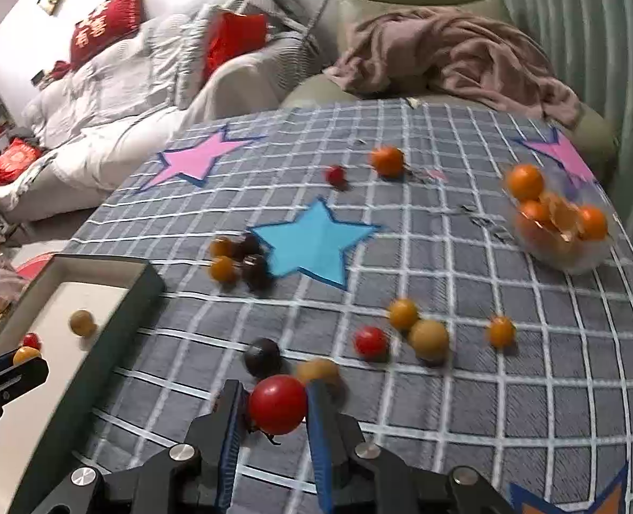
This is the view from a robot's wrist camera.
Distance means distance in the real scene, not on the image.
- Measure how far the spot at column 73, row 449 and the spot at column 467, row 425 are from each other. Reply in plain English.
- That's roughly 29.4 cm.
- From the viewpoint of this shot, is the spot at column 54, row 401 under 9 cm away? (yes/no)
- No
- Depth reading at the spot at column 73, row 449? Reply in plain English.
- It's 17.5 cm away.
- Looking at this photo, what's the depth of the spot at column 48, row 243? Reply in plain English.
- It's roughly 169.3 cm from the lens.
